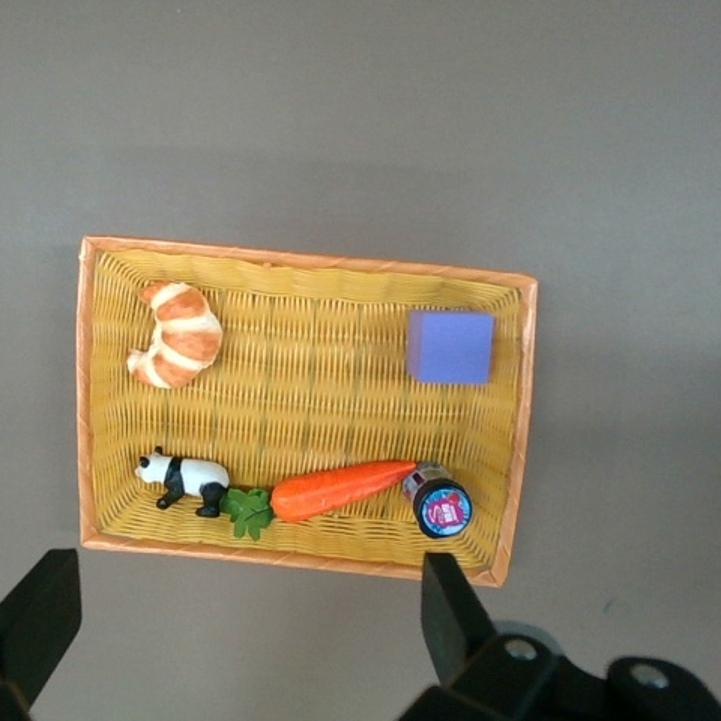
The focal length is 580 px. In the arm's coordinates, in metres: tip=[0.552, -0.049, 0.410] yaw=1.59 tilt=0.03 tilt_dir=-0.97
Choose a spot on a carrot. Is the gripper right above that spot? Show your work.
Carrot: pixel (301, 496)
Spot straight below the gripper: (286, 387)
Error right in the image ~ 0.013 m
Error up in the image ~ -0.100 m
Image right, in the arm's axes = (cos(yaw), sin(yaw)) = (cos(1.59), sin(1.59)) = (-0.019, 1.000)
Image up, in the arm's axes = (-sin(yaw), cos(yaw)) = (-1.000, -0.019)
Move = error right * image right + error up * image up = 0.013 * (-0.019, 1.000) + (-0.100) * (-1.000, -0.019) = (0.100, 0.015) m
Target = tip + move = (0.552, -0.049) + (0.100, 0.015) = (0.652, -0.034) m
Distance to move = sqrt(0.100**2 + 0.015**2) = 0.101 m
Lined up (within 0.02 m)? 0.101 >= 0.02, so no
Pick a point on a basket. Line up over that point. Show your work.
Basket: pixel (307, 391)
Spot straight below the gripper: (286, 387)
Error right in the image ~ 0.020 m
Error up in the image ~ -0.003 m
Image right, in the arm's axes = (cos(yaw), sin(yaw)) = (cos(1.59), sin(1.59)) = (-0.019, 1.000)
Image up, in the arm's axes = (-sin(yaw), cos(yaw)) = (-1.000, -0.019)
Move = error right * image right + error up * image up = 0.020 * (-0.019, 1.000) + (-0.003) * (-1.000, -0.019) = (0.003, 0.020) m
Target = tip + move = (0.552, -0.049) + (0.003, 0.020) = (0.555, -0.029) m
Distance to move = sqrt(0.003**2 + 0.020**2) = 0.02022 m
Lined up already (within 0.02 m)? 0.02022 >= 0.02, so no
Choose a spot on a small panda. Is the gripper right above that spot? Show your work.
Small panda: pixel (184, 476)
Spot straight below the gripper: (286, 387)
Error right in the image ~ -0.099 m
Error up in the image ~ -0.080 m
Image right, in the arm's axes = (cos(yaw), sin(yaw)) = (cos(1.59), sin(1.59)) = (-0.019, 1.000)
Image up, in the arm's axes = (-sin(yaw), cos(yaw)) = (-1.000, -0.019)
Move = error right * image right + error up * image up = -0.099 * (-0.019, 1.000) + (-0.080) * (-1.000, -0.019) = (0.082, -0.097) m
Target = tip + move = (0.552, -0.049) + (0.082, -0.097) = (0.634, -0.146) m
Distance to move = sqrt(0.082**2 + (-0.097)**2) = 0.127 m
Lined up (within 0.02 m)? 0.127 >= 0.02, so no
